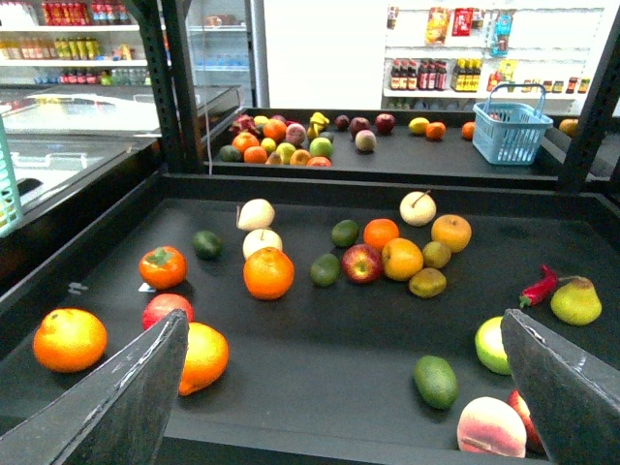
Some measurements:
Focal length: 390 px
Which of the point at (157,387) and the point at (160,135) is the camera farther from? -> point at (160,135)
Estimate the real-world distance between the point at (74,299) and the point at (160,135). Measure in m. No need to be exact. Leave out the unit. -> 0.61
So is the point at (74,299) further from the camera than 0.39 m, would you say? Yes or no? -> Yes.
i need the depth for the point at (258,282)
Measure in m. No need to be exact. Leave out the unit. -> 0.70
